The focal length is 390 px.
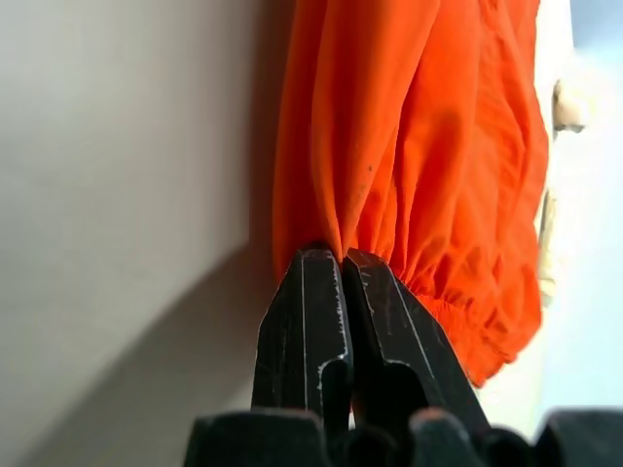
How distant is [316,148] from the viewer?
0.081m

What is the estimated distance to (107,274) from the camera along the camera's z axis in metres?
0.073

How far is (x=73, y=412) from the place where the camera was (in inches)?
2.77

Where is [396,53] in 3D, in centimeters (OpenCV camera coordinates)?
(1.9, -3.9, 8.4)

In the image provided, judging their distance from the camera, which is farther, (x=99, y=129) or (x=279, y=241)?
(x=279, y=241)

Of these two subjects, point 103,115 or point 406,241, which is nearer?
point 103,115

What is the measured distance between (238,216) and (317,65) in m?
0.039

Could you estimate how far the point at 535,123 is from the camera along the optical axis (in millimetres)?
226

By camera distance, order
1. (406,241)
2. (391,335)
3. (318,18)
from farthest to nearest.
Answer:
1. (406,241)
2. (318,18)
3. (391,335)

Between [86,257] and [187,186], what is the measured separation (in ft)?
0.079

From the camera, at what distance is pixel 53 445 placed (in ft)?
0.225

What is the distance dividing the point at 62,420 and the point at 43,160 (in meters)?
0.047

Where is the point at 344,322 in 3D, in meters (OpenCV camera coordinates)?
(0.006, 0.015, 0.064)

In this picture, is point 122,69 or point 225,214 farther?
point 225,214

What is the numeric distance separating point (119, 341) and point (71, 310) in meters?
0.011

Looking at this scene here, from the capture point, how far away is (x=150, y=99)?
2.93 inches

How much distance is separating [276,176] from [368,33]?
36 millimetres

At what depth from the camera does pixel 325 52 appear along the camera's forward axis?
0.080 meters

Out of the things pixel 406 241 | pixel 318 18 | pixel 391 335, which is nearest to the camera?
pixel 391 335

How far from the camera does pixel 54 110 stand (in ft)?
0.207

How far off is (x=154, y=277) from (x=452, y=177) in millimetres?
88

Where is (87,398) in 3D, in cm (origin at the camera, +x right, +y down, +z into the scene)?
(-4.1, 3.1, 7.2)

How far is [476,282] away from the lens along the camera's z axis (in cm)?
15.5
